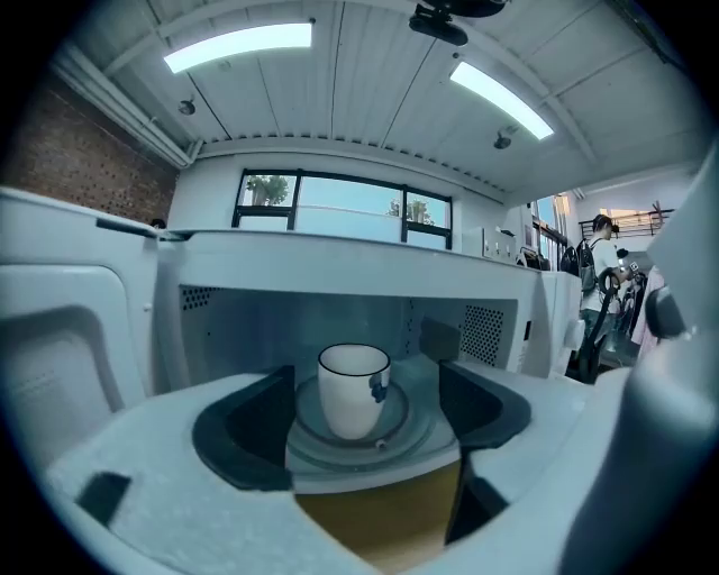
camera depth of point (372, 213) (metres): 2.47
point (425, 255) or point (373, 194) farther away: point (373, 194)
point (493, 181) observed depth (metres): 2.28
